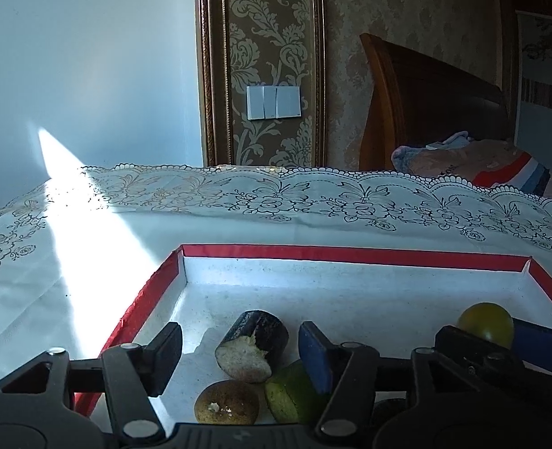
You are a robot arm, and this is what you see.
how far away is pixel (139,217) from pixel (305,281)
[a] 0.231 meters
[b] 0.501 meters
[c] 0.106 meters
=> a
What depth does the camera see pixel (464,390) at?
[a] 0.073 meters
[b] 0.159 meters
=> a
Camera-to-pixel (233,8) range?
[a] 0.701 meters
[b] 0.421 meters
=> a
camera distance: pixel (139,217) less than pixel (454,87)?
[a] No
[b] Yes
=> b
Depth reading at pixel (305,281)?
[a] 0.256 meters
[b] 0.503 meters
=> a
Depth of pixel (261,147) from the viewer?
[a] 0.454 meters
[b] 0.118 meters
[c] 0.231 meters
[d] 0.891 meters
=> d
